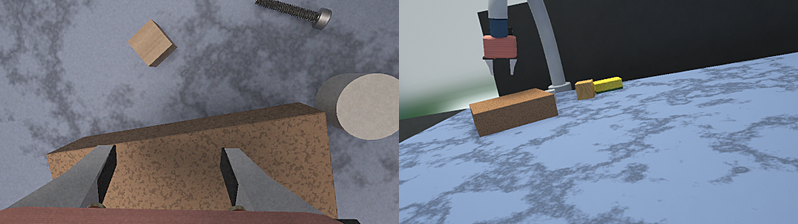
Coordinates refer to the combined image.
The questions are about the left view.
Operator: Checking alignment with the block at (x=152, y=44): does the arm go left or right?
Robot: Left
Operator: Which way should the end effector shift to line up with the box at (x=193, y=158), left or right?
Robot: Right
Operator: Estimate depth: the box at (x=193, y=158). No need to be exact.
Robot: 7 inches
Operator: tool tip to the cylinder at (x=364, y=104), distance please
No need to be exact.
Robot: 6 inches
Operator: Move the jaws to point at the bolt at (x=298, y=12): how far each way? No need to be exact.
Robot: Right by 4 inches, then up by 2 inches
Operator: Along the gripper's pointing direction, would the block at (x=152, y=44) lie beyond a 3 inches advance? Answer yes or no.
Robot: Yes
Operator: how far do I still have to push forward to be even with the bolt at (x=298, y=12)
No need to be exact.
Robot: 4 inches
